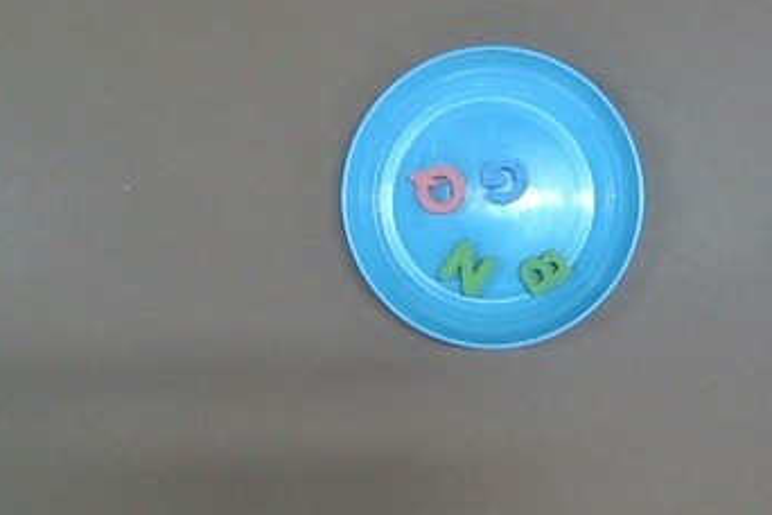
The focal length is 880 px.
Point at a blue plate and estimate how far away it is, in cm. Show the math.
Pixel: (495, 172)
Edges: (360, 263), (627, 130)
Size in pixels = √((627 − 360)² + (263 − 130)²) = 298 px
Real size ≈ 19.7 cm
Distance from the camera = focal length × real size / size in pixels = 880 × 19.7 / 298 = 58.2 cm
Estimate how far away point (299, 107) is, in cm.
59.6
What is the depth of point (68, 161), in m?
0.60
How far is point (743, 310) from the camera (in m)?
0.60
